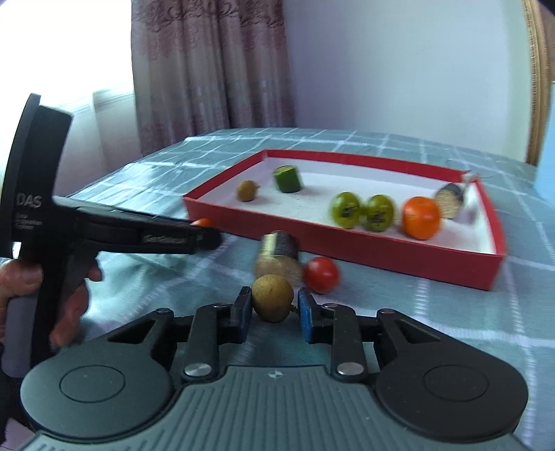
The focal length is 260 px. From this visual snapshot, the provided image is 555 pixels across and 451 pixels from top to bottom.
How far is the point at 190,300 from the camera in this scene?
0.18 m

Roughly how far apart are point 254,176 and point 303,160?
0.254 ft

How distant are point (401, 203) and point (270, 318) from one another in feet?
0.74

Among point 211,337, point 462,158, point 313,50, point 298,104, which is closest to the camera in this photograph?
point 211,337

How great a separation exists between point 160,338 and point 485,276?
8.33 inches

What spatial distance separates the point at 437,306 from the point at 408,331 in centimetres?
10.8

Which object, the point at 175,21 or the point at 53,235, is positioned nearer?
the point at 53,235

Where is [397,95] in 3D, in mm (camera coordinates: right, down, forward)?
(549, -604, 949)

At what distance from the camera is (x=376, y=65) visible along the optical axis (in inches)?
36.87

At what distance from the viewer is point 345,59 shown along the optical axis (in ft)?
3.34

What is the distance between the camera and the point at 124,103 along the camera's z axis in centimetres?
84.0

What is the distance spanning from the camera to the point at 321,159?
367mm

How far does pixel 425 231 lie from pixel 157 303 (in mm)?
236

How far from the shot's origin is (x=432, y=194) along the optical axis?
0.952ft

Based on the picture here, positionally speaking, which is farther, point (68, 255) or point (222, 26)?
point (222, 26)

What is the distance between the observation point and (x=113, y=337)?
0.215 feet

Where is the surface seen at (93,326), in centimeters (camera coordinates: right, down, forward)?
(-14.2, 7.5, 15.8)

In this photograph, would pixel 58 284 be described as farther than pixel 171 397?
Yes

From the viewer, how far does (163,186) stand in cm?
41.0

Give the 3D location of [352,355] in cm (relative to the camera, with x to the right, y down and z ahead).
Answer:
(2.1, 3.3, 6.2)

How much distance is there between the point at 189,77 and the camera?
2.956ft

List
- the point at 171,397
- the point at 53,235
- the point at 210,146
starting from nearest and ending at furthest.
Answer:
1. the point at 171,397
2. the point at 53,235
3. the point at 210,146

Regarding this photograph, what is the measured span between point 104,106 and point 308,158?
93.3 centimetres
